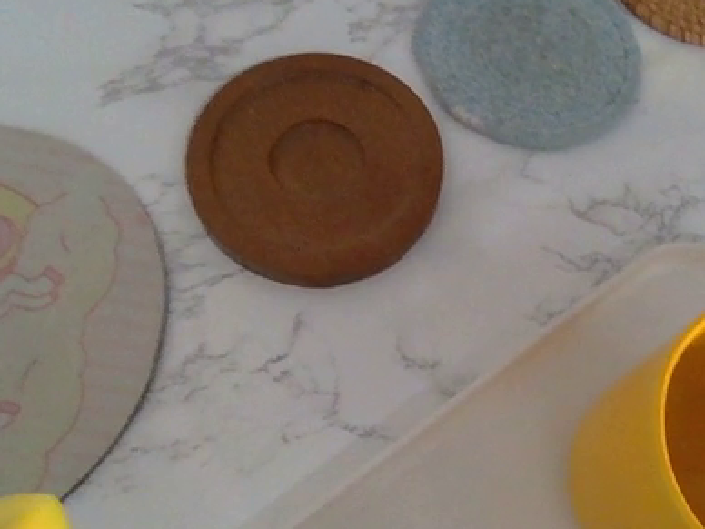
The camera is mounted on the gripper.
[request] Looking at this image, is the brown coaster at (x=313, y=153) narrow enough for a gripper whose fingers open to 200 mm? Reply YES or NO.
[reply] YES
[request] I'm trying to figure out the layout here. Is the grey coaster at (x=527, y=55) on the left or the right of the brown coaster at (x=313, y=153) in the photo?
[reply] right
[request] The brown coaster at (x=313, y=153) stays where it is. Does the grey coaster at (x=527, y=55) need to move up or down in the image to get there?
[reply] down
